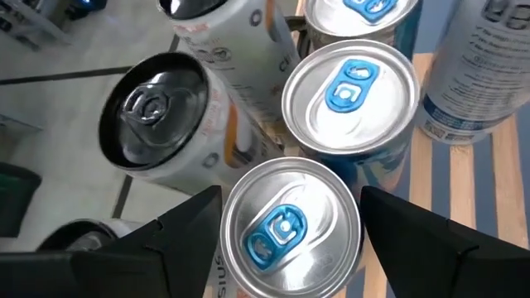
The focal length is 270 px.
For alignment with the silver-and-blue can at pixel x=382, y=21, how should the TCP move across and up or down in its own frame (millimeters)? Move the gripper 35 millimeters right and 68 millimeters up.
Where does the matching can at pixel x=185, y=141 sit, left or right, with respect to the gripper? The matching can at pixel x=185, y=141? left.
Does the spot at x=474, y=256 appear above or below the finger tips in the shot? In the shot, the spot at x=474, y=256 is below the finger tips.
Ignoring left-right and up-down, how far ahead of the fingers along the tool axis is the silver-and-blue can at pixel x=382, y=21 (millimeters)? Roughly 20 millimeters ahead of the tips.
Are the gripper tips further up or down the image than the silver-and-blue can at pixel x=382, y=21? The gripper tips are further down in the image.
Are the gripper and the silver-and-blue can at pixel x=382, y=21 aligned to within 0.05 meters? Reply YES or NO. NO
